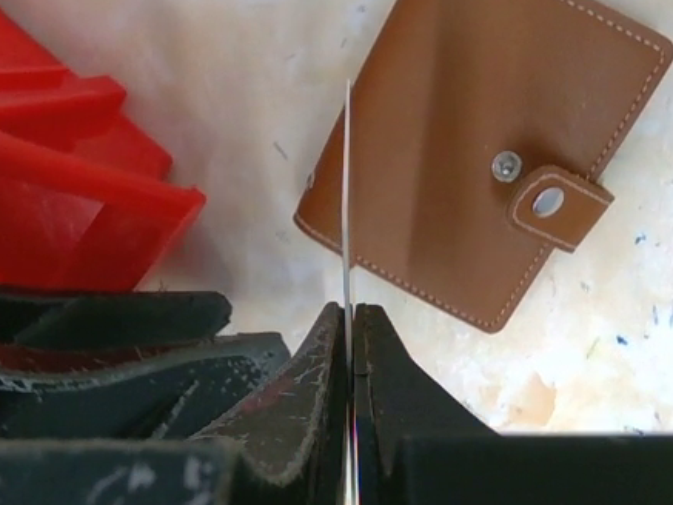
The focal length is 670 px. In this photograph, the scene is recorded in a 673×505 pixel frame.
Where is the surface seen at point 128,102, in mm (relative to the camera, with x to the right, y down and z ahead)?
(-76, -56, 248)

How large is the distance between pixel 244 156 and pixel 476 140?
8.7cm

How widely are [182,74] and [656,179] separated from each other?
0.537 feet

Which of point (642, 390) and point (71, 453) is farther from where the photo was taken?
point (642, 390)

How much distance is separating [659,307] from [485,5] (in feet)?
0.36

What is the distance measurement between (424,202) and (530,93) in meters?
0.05

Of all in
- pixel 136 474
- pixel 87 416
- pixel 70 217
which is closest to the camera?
pixel 136 474

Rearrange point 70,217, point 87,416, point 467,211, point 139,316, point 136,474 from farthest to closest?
point 70,217
point 139,316
point 467,211
point 87,416
point 136,474

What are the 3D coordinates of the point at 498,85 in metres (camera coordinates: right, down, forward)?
(0.047, -0.049, 0.189)

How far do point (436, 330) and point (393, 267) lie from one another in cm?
3.5

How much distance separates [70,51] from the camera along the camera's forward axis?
0.818 feet

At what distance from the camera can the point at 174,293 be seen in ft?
0.79

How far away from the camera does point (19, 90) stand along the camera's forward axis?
0.21 metres

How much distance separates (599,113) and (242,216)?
0.425ft

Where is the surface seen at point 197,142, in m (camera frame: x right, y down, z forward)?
(-0.050, -0.040, 0.244)

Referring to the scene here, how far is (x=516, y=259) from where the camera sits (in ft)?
0.67

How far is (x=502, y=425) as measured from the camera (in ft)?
0.79

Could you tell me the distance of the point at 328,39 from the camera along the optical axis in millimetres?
218

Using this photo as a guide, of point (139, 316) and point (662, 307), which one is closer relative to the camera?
point (662, 307)

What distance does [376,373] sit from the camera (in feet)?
0.33

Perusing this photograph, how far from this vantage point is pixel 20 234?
282 mm

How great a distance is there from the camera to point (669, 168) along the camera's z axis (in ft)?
0.65

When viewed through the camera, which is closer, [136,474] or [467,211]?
[136,474]
